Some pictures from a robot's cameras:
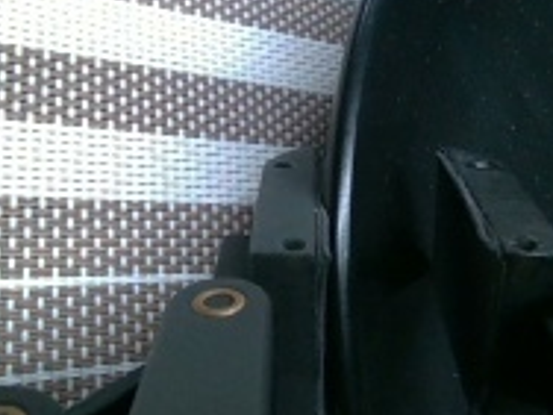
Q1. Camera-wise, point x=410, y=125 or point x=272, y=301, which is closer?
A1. Point x=272, y=301.

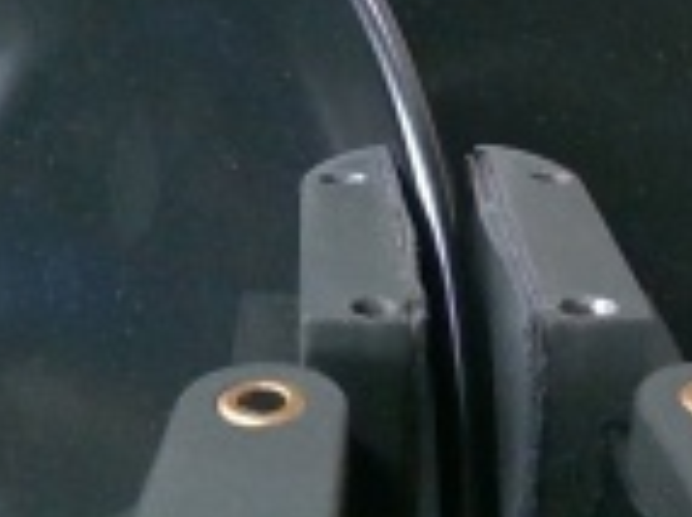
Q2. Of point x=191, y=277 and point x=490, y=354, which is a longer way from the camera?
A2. Point x=191, y=277.

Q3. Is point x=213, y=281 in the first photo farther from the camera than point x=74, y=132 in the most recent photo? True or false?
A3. False.

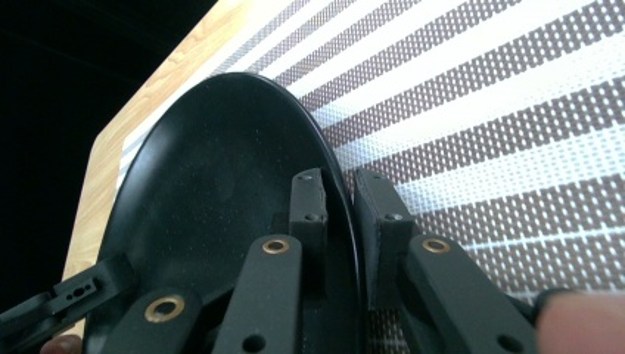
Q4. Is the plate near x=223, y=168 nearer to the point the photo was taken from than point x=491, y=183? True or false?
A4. False.

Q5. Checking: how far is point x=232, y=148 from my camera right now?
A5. 16.9 cm.

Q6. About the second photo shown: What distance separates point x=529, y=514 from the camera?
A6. 7.8 cm.

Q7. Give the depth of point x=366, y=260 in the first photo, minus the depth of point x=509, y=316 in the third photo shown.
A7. 4.2 cm.

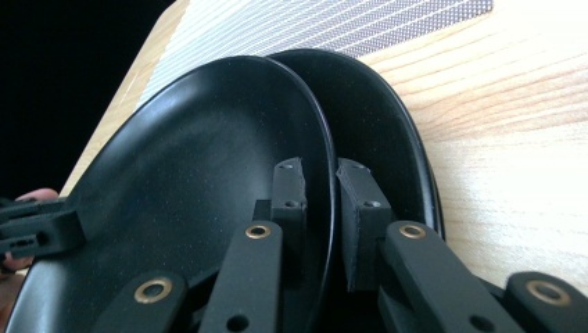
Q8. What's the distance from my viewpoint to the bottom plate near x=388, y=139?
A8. 9.8 cm.

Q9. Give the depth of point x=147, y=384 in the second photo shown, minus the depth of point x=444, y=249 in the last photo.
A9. 12.0 cm.

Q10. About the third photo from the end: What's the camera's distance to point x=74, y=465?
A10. 19.4 cm.

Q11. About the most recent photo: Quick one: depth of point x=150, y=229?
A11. 19.2 cm.

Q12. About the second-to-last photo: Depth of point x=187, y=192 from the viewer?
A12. 19.1 cm.

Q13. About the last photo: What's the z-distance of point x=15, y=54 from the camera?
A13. 98.5 cm.

